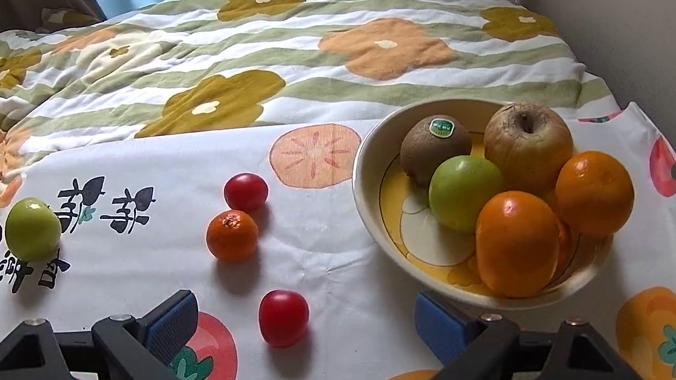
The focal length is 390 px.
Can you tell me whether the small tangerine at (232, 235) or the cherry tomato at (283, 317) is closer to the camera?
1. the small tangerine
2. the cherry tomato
2.
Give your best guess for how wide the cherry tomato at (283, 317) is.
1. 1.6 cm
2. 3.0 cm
2.
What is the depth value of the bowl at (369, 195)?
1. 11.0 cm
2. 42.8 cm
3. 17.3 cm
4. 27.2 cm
4.
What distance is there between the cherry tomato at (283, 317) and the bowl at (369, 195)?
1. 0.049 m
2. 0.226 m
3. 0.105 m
3.
